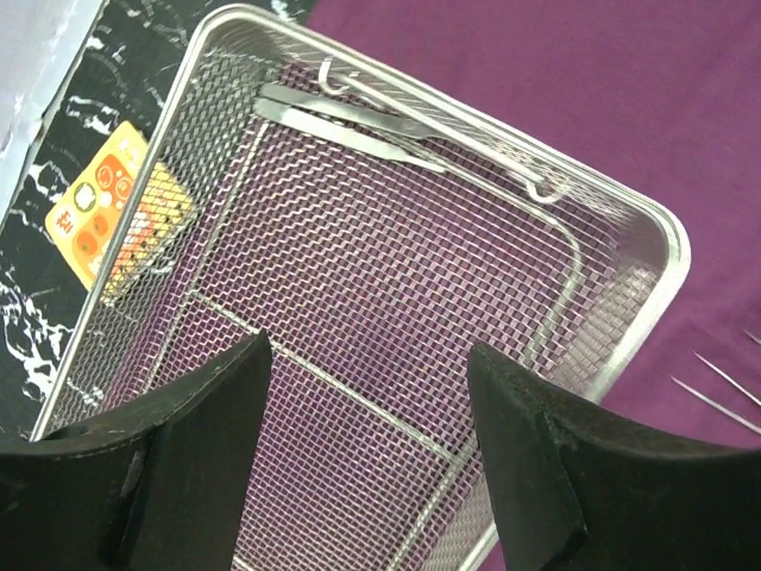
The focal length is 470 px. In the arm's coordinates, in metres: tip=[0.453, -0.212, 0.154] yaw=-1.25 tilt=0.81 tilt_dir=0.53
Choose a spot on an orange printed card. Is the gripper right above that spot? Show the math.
Orange printed card: pixel (80, 223)
Where the gripper would land: (418, 301)
Error right in the picture ≈ -0.241 m
Error up in the picture ≈ 0.048 m
Picture right, in the arm's axes = (cos(yaw), sin(yaw)) = (cos(-1.25), sin(-1.25)) = (0.315, -0.949)
Picture up, in the arm's axes = (-sin(yaw), cos(yaw)) = (0.949, 0.315)
Move = error right · picture right + error up · picture up = -0.241 · (0.315, -0.949) + 0.048 · (0.949, 0.315) = (-0.030, 0.244) m
Target = tip + move = (0.453, -0.212) + (-0.030, 0.244) = (0.423, 0.032) m
Distance to move = √((-0.030)² + 0.244²) = 0.246 m
Lined up (within 0.02 m)? 0.246 ≥ 0.02, so no
